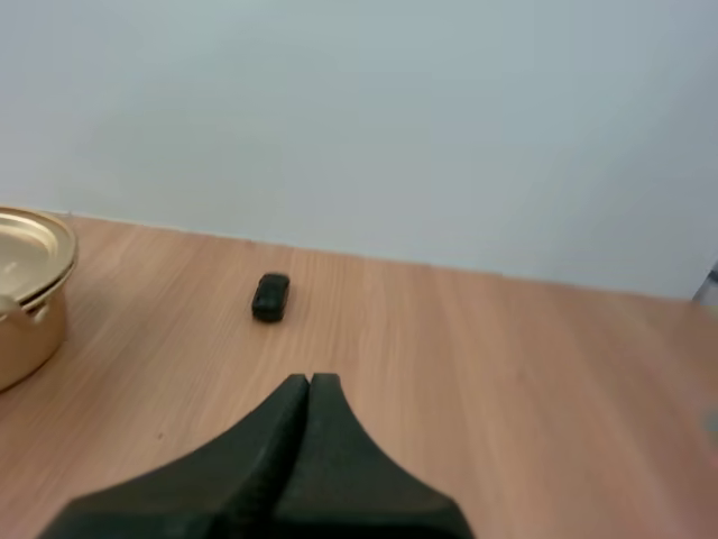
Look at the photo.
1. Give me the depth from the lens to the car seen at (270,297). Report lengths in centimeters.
Around 38.2 cm.
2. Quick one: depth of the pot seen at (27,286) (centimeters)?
Depth: 26.3 cm.
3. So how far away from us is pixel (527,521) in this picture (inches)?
Its depth is about 10.1 in.
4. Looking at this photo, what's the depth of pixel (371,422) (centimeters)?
30.4 cm, roughly.
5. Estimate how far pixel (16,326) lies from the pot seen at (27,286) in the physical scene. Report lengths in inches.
Roughly 1.0 in in a straight line.
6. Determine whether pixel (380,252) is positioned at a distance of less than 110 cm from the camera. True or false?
True.
